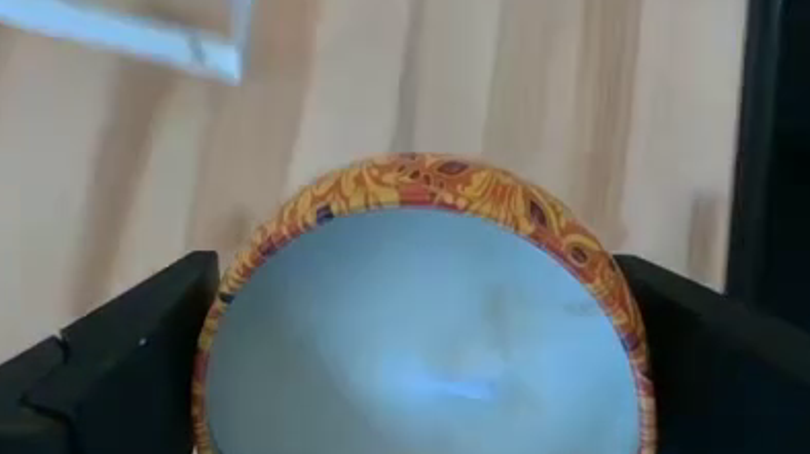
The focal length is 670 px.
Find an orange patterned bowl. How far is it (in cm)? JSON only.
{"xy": [424, 399], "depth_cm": 9.9}
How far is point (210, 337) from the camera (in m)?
0.088
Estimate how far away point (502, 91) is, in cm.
33.0
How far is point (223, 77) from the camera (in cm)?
30.6
